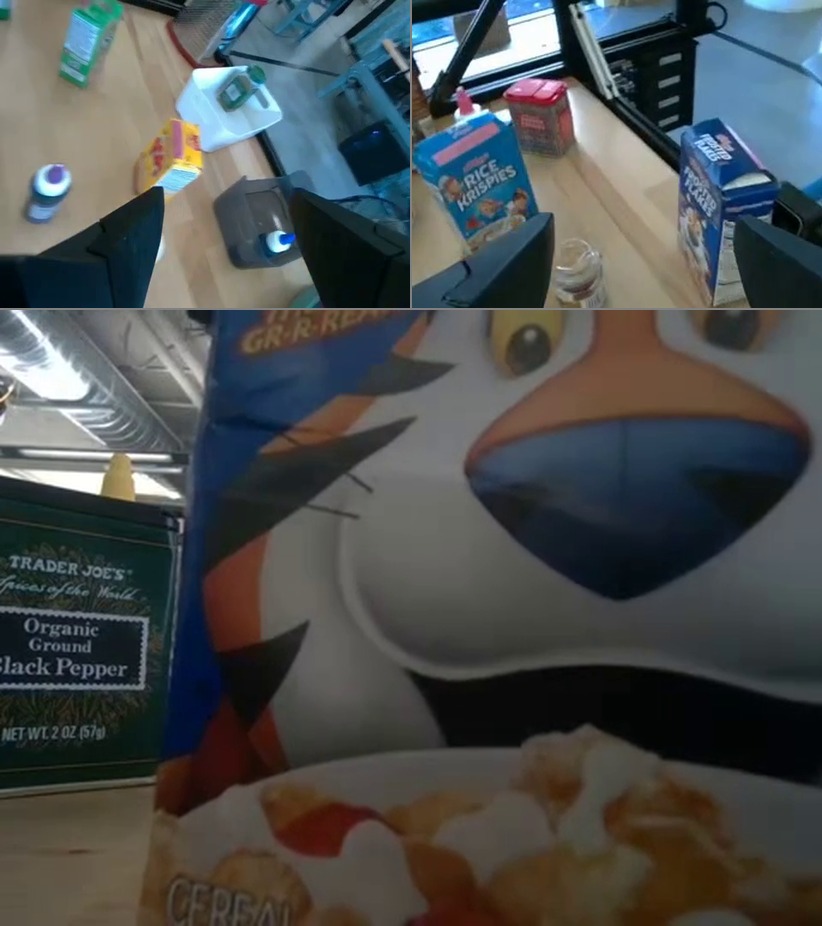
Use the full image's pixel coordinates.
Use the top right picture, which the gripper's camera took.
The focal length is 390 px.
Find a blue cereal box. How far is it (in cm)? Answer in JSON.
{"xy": [716, 210], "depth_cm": 25.2}
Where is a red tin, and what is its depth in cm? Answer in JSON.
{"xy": [539, 115], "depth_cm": 44.8}
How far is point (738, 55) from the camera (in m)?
2.526
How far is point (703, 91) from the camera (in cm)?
219.6
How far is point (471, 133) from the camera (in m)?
0.304
